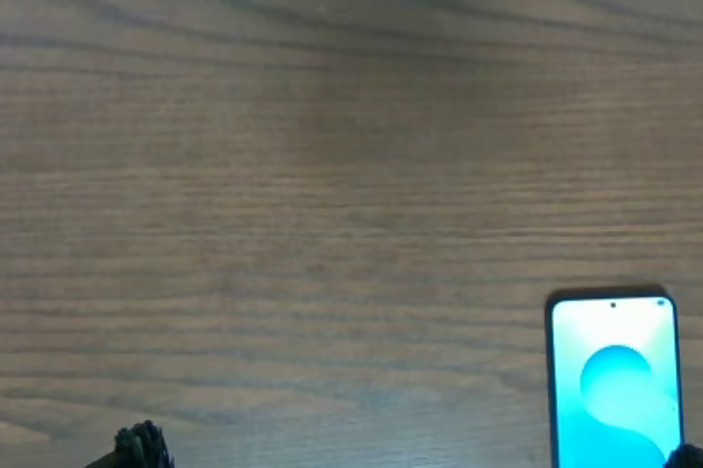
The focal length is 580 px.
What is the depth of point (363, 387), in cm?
31.8
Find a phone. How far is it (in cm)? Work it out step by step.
Pixel: (613, 326)
Endpoints: (553, 437), (683, 431)
Size in pixels = √((683 − 553)² + (437 − 431)²) = 130 px
Real size ≈ 7.5 cm
Distance = focal length × real size ÷ size in pixels = 580 × 7.5 ÷ 130 = 33.5 cm
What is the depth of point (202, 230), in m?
0.313
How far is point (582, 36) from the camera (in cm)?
34.5
